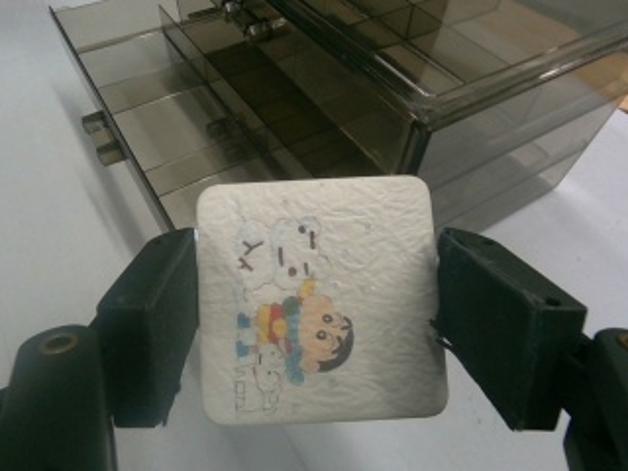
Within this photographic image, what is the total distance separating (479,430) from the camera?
18.1cm

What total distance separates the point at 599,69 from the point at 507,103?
5.2 centimetres

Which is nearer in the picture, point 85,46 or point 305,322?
point 305,322

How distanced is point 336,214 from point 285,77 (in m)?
0.137

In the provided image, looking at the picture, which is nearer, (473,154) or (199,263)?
(199,263)

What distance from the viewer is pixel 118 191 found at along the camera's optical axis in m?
0.246

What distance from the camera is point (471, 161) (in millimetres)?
164

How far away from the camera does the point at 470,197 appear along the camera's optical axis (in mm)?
190

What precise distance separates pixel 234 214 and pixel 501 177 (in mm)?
143

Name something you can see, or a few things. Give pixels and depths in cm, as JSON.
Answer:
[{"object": "smoked drawer box", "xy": [415, 89], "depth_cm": 13.7}, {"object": "white cartoon tile", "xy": [316, 311], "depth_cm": 9.0}]

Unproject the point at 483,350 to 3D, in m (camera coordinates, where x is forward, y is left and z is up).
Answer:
(0.079, -0.030, -0.021)

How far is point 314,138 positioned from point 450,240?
0.118 meters

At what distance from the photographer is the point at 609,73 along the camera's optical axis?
0.575 feet

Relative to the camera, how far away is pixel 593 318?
0.214 metres

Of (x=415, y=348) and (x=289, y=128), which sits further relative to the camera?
(x=289, y=128)

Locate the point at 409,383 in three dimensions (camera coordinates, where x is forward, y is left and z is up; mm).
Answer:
(89, -19, -30)

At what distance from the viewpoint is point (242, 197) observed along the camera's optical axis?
0.313 feet

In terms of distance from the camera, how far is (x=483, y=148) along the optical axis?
161 mm
